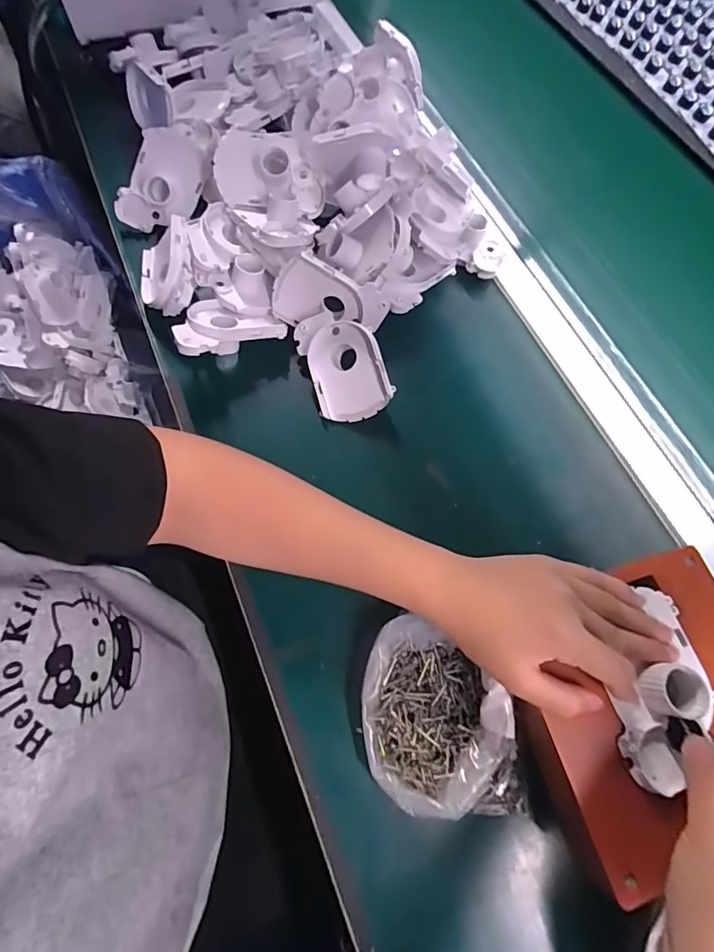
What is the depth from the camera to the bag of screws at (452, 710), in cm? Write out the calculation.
Opposite edges: (417, 617), (418, 818)
Real span across the line of sight: about 13.6 cm
Apparent span = sqrt((418 - 417)^2 + (818 - 617)^2) = 201 px
Focal length: about 470 px
Distance from the camera = focal length * real span / apparent span = 470 * 13.6 / 201 = 31.8 cm
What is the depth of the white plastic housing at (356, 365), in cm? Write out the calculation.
Opposite edges: (329, 323), (365, 419)
Real span across the line of sight: about 9.3 cm
Apparent span = sqrt((365 - 329)^2 + (419 - 323)^2) = 103 px
Distance from the camera = focal length * real span / apparent span = 470 * 9.3 / 103 = 42.4 cm
